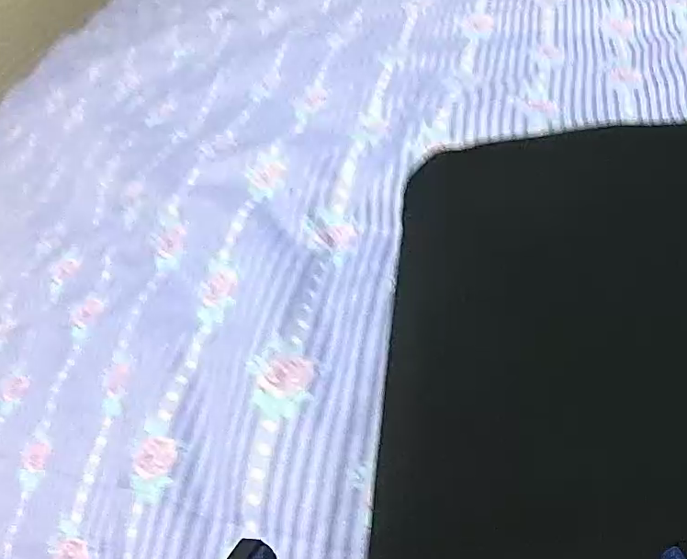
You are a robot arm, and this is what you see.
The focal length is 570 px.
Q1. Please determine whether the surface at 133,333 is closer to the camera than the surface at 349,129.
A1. Yes

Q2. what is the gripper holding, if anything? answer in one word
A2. nothing

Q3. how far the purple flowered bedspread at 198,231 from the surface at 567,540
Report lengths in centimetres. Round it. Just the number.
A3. 24

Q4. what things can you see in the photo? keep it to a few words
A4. floral striped fabric, black flat object, gripper tips

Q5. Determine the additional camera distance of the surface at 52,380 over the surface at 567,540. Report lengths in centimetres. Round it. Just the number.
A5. 14

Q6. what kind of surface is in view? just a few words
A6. striped cloth with pink roses

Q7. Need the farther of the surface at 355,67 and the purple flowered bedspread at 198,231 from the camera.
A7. surface at 355,67

